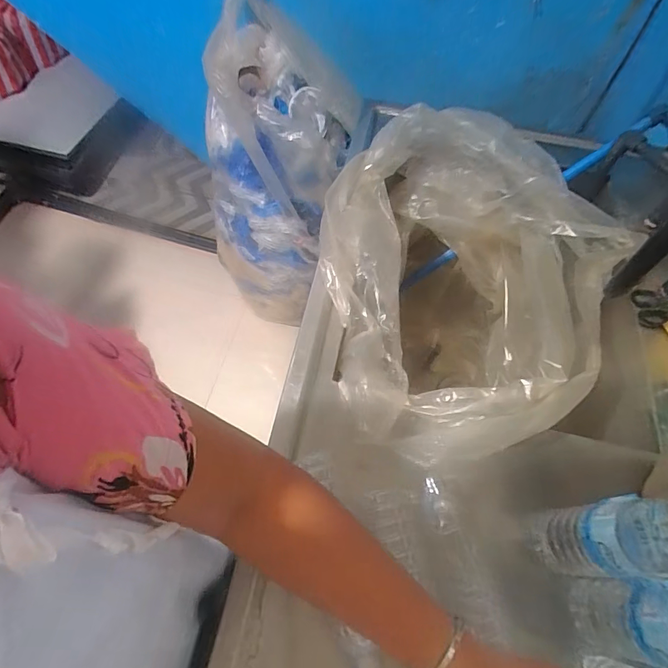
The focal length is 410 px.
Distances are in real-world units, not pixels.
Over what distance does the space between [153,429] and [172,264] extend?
1.736m

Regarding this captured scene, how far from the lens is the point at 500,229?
75.1 centimetres

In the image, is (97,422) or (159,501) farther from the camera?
(159,501)

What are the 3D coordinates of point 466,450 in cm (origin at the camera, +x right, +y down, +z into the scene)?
(14.6, 12.8, 45.9)

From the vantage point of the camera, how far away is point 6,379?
17.9 centimetres

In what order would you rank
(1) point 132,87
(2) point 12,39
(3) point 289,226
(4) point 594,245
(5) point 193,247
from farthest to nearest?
(2) point 12,39
(5) point 193,247
(1) point 132,87
(3) point 289,226
(4) point 594,245

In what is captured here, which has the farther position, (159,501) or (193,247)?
(193,247)

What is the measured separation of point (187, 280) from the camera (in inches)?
71.23

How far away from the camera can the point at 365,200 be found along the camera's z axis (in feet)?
2.237

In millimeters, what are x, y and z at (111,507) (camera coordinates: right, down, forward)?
(-133, 103, 244)

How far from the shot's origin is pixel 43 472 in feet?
0.692

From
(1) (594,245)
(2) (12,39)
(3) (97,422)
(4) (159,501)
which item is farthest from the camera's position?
(2) (12,39)

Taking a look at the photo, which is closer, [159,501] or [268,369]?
[159,501]

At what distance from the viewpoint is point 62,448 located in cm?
21.2

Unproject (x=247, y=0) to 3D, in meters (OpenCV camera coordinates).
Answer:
(-0.211, -0.810, 0.999)

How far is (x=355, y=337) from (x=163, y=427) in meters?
0.356

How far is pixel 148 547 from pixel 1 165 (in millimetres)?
2267

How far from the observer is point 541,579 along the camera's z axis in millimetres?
466

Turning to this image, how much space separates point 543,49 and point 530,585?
1.090m

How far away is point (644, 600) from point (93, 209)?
2195 mm

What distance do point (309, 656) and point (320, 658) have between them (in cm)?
1.2

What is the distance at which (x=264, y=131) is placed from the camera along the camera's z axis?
940mm

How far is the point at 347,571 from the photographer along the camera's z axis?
11.91 inches
